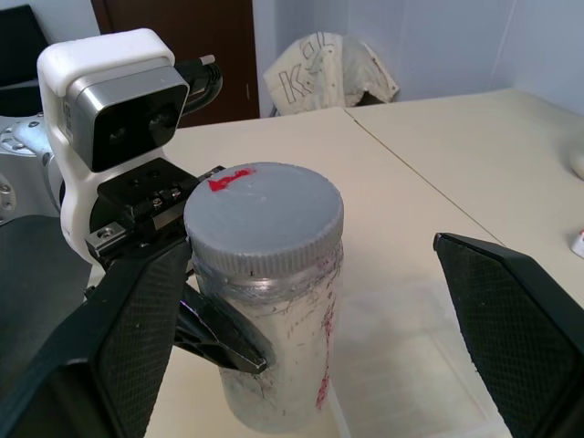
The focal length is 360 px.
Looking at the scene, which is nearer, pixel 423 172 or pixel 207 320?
pixel 207 320

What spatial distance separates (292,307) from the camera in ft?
0.354

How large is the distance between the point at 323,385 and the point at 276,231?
0.094m

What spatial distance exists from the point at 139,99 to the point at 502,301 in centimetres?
12.0

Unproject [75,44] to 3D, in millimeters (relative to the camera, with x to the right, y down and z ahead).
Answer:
(-70, -57, 117)

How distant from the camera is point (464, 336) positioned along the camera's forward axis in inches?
3.46

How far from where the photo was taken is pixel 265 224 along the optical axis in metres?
0.105

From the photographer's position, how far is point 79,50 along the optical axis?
116 mm

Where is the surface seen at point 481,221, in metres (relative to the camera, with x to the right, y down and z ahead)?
(0.210, 0.005, 0.394)

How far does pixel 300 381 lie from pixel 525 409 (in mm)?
86

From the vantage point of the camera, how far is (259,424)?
0.512ft

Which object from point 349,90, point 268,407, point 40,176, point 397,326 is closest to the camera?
point 268,407

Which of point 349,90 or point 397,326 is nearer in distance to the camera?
point 397,326

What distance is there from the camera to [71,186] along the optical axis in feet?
0.495

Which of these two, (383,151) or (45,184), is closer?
(45,184)

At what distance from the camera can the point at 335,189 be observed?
4.71 inches

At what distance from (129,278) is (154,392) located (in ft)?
0.082

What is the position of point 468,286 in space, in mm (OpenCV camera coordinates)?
(43, 17, 86)

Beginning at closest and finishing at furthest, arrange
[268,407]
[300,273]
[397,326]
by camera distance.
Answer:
[300,273]
[268,407]
[397,326]

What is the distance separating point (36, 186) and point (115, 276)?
0.554 feet

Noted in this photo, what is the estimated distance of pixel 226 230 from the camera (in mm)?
104

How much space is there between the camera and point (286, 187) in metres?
0.121

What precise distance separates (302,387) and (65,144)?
13.2 cm
